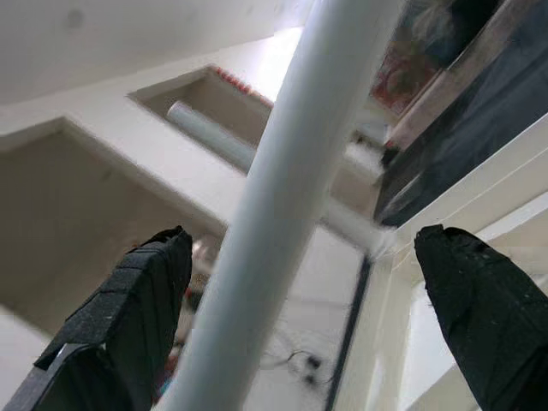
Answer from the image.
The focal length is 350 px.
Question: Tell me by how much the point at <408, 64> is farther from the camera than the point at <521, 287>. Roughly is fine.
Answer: 981 millimetres farther.

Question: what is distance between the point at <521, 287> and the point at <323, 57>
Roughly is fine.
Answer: It's about 85 millimetres.

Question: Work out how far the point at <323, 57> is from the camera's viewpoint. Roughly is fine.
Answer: Somewhere near 115 millimetres.

